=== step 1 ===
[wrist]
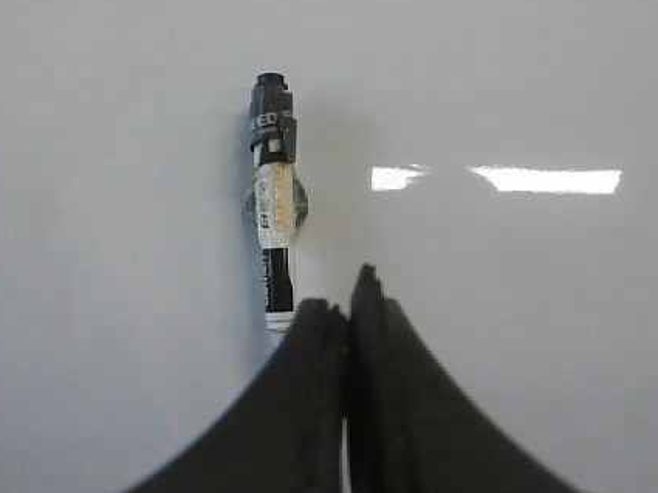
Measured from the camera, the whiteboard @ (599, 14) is 14 inches away.
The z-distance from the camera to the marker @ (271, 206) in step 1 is 13 inches.
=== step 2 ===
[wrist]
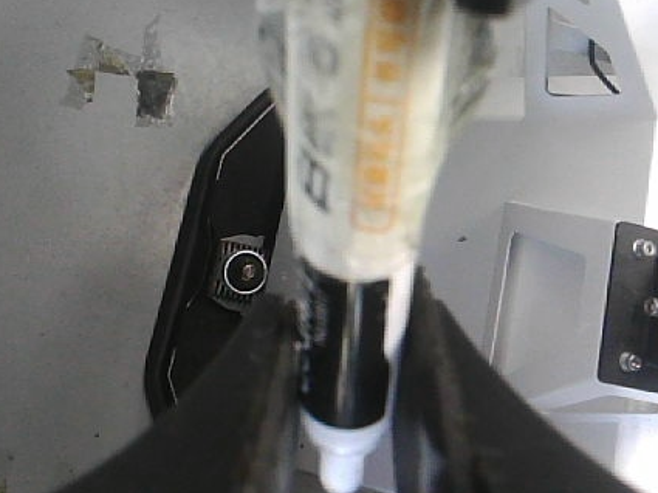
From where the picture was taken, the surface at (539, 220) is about 18 inches away.
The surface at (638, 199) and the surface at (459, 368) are 16 inches apart.
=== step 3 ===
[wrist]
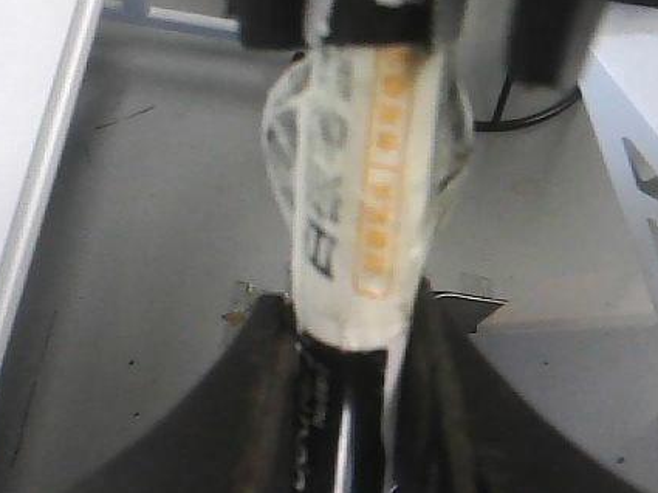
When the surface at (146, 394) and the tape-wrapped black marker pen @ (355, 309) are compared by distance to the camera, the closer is the tape-wrapped black marker pen @ (355, 309).
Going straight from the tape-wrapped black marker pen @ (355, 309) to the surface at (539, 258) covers 44 inches.
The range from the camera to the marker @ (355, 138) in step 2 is 3 inches.
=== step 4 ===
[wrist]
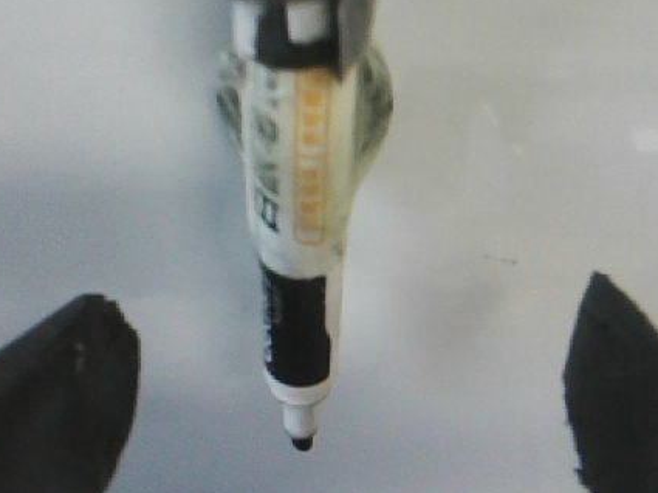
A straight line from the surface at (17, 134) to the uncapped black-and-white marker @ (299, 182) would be 2 inches long.
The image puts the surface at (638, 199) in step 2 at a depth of 18 inches.
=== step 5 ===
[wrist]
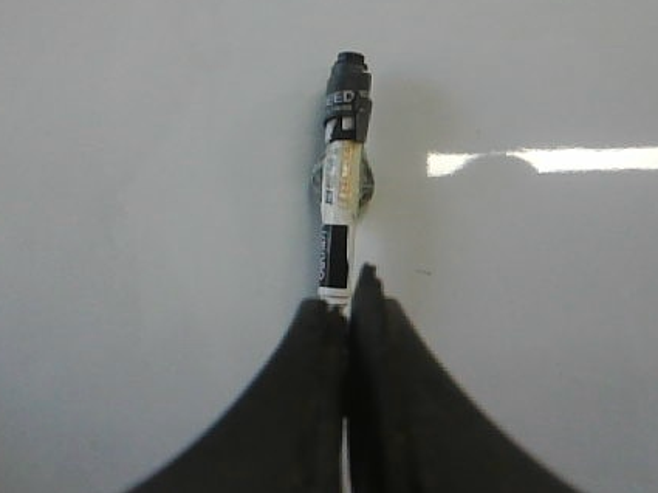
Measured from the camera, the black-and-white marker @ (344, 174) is 13 inches away.
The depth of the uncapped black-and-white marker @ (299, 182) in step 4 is 5 inches.
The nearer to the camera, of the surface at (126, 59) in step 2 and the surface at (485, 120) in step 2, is the surface at (485, 120) in step 2.
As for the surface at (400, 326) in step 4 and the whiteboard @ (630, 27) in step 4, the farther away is the surface at (400, 326) in step 4.
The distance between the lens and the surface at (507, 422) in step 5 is 14 inches.
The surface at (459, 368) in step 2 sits 4 inches from the camera.
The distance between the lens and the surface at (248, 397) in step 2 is 4 inches.
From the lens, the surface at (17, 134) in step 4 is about 6 inches away.
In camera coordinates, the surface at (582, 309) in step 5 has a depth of 14 inches.
